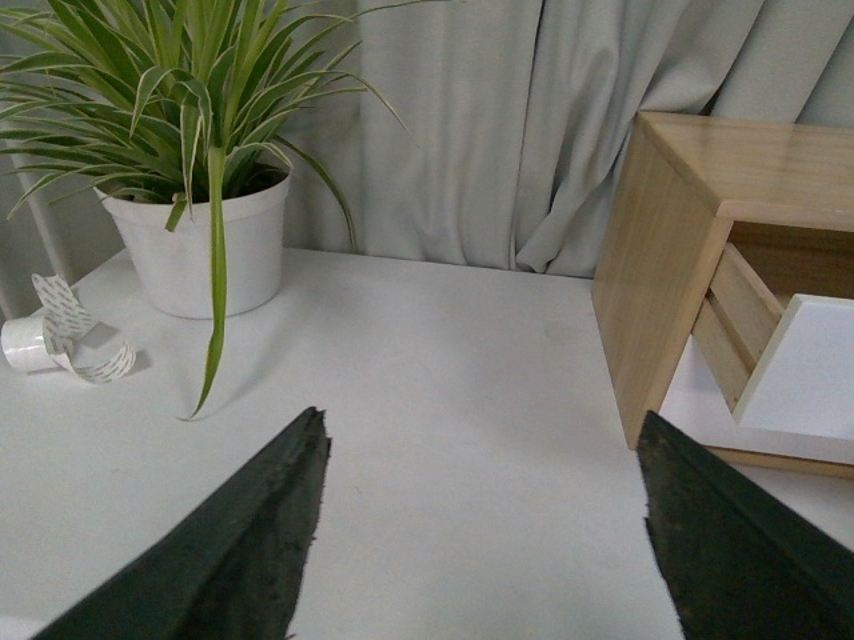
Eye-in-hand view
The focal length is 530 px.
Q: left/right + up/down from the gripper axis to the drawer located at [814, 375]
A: right by 177 millimetres / down by 77 millimetres
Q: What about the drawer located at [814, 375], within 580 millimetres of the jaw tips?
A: yes
